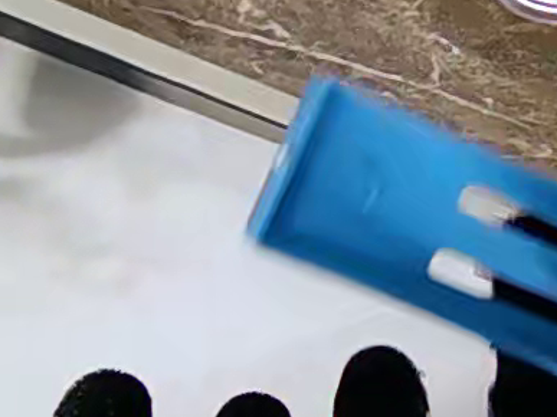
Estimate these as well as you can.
Estimate the real-world distance between point (171, 377) and point (285, 48). A rough figure will do.
Answer: In the real scene, point (171, 377) and point (285, 48) are separated by 26 centimetres, point to point.
What is the Euclidean distance between point (408, 104) and point (327, 42)? A rough figure will do.
Answer: The distance separating point (408, 104) and point (327, 42) is roughly 9 centimetres.
Where along the depth axis is point (232, 52), counting from the camera? A rough figure will do.
Answer: The image puts point (232, 52) at a depth of 57 centimetres.
